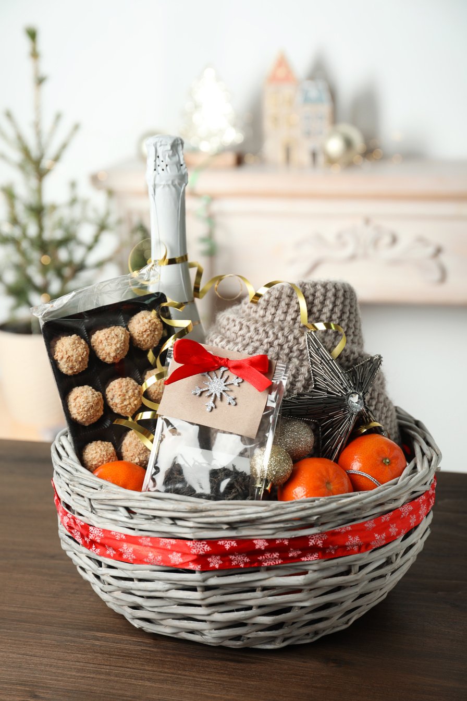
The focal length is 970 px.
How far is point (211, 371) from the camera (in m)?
0.821
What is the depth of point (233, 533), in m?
0.728
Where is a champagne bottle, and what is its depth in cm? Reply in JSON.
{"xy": [171, 224], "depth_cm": 94.2}
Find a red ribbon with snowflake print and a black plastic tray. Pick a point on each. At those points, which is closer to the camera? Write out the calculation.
Red ribbon with snowflake print: pixel (245, 547), depth: about 72.9 cm
Black plastic tray: pixel (101, 368), depth: about 88.5 cm
Compare the depths: 72.9 < 88.5
Answer: red ribbon with snowflake print
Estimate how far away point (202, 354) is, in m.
0.815
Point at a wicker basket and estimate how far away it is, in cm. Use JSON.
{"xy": [248, 589], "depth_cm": 75.1}
